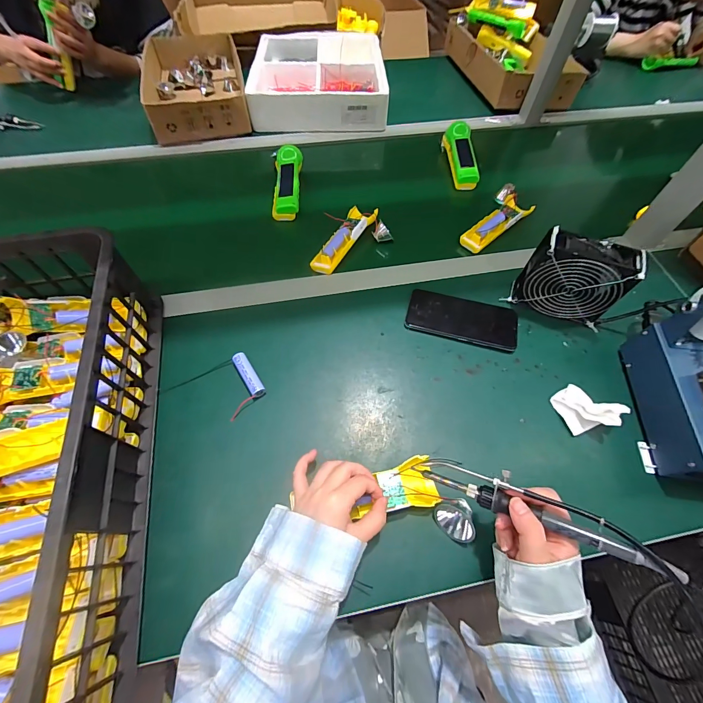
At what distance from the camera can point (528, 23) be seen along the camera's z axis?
901 mm

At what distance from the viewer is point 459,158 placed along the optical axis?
2.246ft

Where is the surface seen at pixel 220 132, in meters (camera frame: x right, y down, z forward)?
(-0.291, -0.492, 0.735)

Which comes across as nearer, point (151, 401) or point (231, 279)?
point (151, 401)

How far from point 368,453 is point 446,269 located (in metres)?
0.33

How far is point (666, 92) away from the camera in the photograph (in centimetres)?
107.6

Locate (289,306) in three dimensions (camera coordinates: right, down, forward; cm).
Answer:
(-9.6, -7.1, 51.7)

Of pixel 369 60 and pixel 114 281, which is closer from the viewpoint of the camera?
pixel 114 281

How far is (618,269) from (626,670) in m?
1.05

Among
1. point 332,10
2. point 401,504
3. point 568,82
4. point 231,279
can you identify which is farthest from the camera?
point 332,10

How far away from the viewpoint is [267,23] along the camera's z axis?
3.476ft

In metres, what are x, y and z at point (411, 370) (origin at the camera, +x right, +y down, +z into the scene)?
(0.084, 0.026, 0.470)

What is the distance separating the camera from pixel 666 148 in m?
1.01

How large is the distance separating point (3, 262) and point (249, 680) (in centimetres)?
52.8

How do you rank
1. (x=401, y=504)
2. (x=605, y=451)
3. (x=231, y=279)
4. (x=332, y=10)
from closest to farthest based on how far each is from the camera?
(x=401, y=504), (x=605, y=451), (x=231, y=279), (x=332, y=10)

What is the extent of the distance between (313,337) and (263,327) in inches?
2.92

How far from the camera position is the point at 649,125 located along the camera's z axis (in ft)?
3.44

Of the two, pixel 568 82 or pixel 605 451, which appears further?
pixel 568 82

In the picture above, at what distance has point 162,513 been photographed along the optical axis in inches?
15.17

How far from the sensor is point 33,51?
0.76 meters

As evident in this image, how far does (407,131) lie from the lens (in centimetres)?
77.0

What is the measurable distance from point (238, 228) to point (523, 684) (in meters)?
0.73

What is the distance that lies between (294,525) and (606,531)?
10.43 inches
